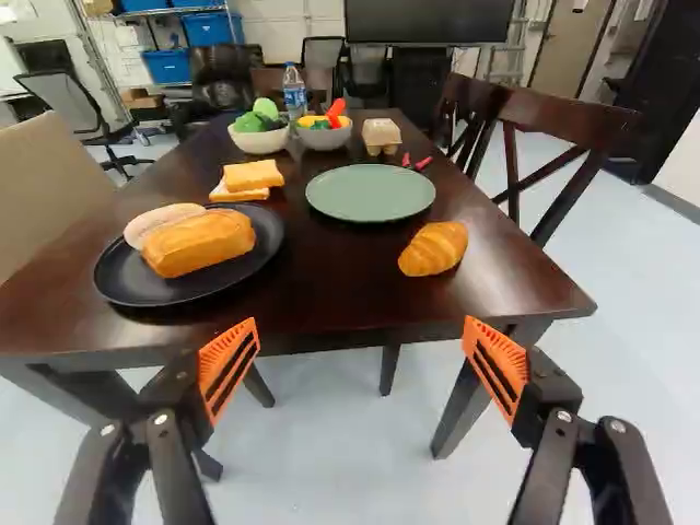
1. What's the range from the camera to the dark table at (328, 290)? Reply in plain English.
Along the camera's viewing axis, the dark table at (328, 290) is 331 millimeters out.
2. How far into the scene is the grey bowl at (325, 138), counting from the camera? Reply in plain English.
In camera coordinates, the grey bowl at (325, 138) has a depth of 696 millimeters.
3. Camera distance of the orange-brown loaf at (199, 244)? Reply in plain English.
The scene depth at the orange-brown loaf at (199, 244) is 329 millimeters.
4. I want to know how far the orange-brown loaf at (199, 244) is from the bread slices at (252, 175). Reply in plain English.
The estimated distance from the bread slices at (252, 175) to the orange-brown loaf at (199, 244) is 254 millimeters.
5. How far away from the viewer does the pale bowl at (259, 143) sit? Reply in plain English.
The camera is separated from the pale bowl at (259, 143) by 688 millimeters.
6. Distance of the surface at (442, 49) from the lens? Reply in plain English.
The surface at (442, 49) sits 2807 millimeters from the camera.
